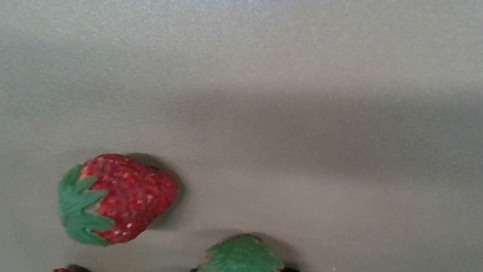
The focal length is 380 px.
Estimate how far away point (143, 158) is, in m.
0.147
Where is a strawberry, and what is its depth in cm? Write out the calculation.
Location: (112, 195)
Edge pixels: (59, 199), (173, 199)
Size in the image = 173 - 59 = 114 px
Physical size ≈ 3.8 cm
Distance from the camera = focal length · physical size / size in the image = 380 · 3.8 / 114 = 12.7 cm
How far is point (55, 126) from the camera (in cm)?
14.6
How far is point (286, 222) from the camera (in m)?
0.150
